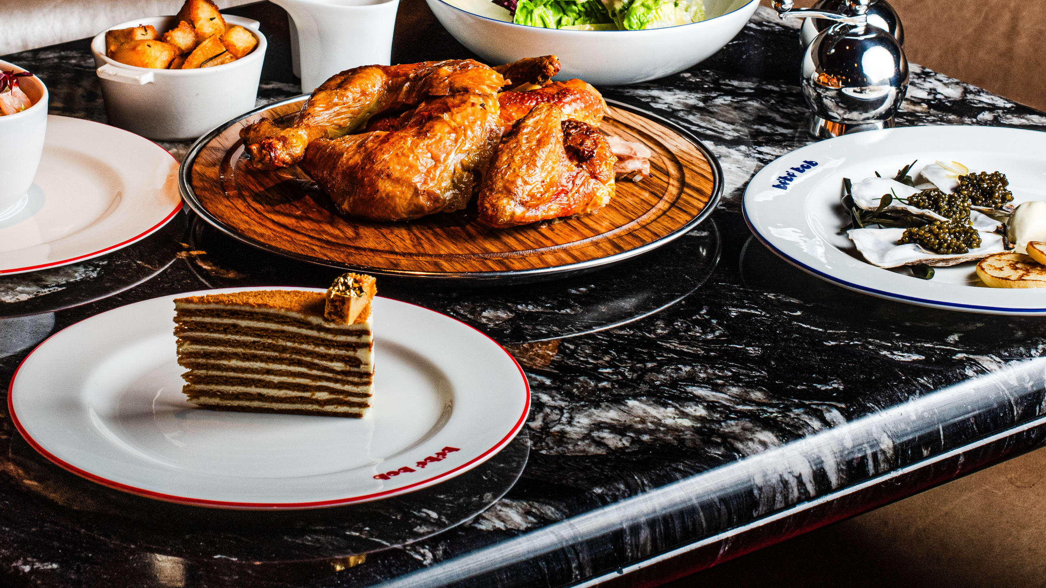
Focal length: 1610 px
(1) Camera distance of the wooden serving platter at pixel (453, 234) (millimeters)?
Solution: 927 mm
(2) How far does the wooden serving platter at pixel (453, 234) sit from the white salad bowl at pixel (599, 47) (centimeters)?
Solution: 28.2 cm
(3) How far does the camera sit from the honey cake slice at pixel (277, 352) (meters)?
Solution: 0.773 m
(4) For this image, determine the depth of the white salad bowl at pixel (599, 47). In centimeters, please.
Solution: 115.8 cm
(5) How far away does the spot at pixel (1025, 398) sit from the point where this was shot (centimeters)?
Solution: 82.5 cm
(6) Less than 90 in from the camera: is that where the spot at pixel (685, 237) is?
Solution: Yes
